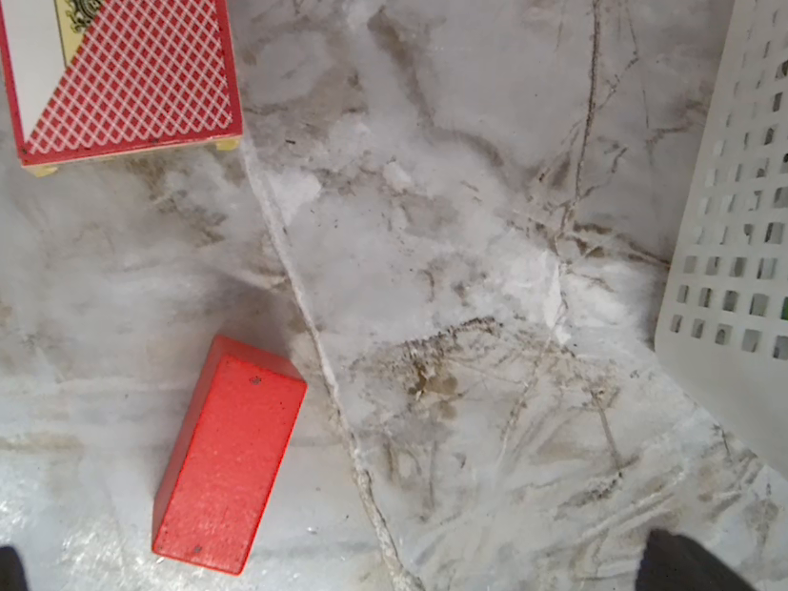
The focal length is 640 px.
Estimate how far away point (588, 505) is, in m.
0.248
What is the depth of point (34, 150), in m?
0.180
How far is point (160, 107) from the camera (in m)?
0.187
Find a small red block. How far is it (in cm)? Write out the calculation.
Pixel: (246, 398)
Edge pixels: (177, 440), (275, 475)
Apparent span = sqrt((275 - 177)^2 + (475 - 440)^2) = 104 px
True span: about 3.0 cm
Distance from the camera = focal length * true span / apparent span = 640 * 3.0 / 104 = 18.5 cm
